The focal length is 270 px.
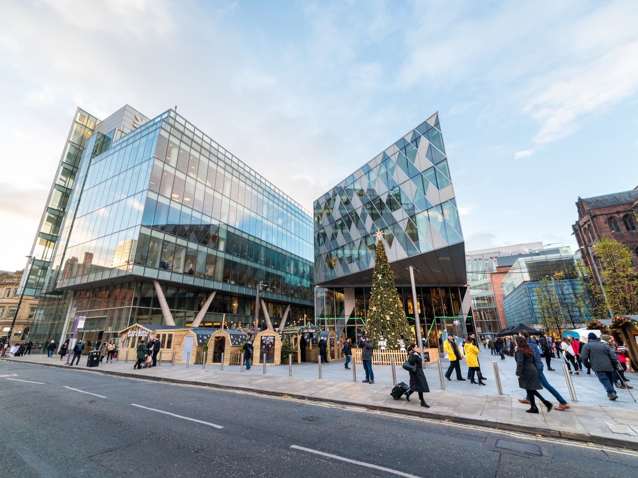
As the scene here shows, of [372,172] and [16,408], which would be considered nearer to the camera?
[16,408]

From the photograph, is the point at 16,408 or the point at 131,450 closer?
the point at 131,450

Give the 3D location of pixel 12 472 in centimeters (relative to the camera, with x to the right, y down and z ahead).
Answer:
(-470, 358, 410)

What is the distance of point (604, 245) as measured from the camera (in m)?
27.8

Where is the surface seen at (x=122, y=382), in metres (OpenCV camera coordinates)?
(-9.70, 7.10, 13.32)

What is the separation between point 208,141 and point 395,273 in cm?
3103

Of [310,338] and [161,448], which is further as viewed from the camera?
[310,338]

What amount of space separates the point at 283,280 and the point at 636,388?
42.9 m

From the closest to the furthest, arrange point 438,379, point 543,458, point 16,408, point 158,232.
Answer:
point 543,458
point 16,408
point 438,379
point 158,232

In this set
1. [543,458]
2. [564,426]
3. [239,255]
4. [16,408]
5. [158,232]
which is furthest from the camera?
[239,255]

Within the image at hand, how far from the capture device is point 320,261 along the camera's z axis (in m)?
37.3

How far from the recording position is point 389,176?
29.8 meters

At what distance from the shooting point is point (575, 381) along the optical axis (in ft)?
40.2

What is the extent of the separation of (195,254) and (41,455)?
29.9 metres

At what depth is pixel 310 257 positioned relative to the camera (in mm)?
59188

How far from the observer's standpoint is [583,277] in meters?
34.4

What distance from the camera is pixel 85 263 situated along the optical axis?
31541mm

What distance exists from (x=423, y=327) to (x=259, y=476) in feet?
113

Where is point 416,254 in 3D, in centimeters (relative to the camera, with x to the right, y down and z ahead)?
(896, 148, 2542)

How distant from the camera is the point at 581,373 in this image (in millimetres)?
14909

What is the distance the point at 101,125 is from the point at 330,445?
61646 mm

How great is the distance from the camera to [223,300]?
125 feet

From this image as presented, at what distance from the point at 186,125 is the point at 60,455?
127 ft
